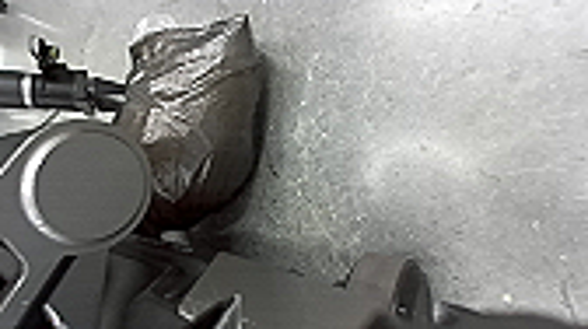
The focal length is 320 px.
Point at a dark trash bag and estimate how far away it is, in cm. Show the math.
Position in the image: (194, 78)
Edges: (179, 31), (209, 210)
Apparent span = √((209 − 179)² + (210 − 31)²) = 181 px
Real span ≈ 28.6 cm
Depth = focal length × real span / apparent span = 320 × 28.6 / 181 = 50.6 cm
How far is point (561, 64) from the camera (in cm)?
33.4
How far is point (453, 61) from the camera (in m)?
0.394
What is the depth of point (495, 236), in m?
0.363
